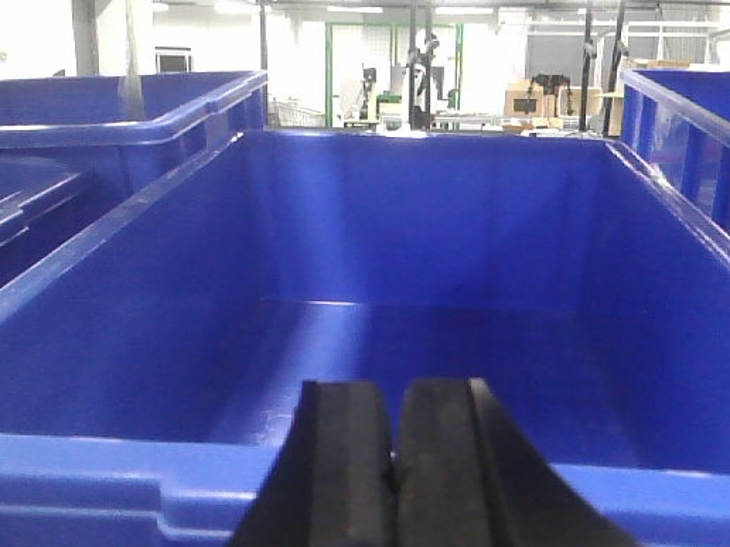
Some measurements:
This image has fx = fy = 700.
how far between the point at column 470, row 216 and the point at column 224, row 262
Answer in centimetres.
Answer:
The distance is about 22.5 centimetres.
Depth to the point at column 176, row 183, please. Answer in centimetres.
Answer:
It's roughly 48.1 centimetres from the lens.
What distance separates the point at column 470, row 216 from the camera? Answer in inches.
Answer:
The camera is 25.2 inches from the point at column 470, row 216.
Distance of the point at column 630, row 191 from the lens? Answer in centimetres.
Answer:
Close to 52.2 centimetres.
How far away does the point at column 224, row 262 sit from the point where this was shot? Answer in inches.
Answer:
22.5 inches, roughly.
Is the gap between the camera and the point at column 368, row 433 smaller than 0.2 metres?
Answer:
yes
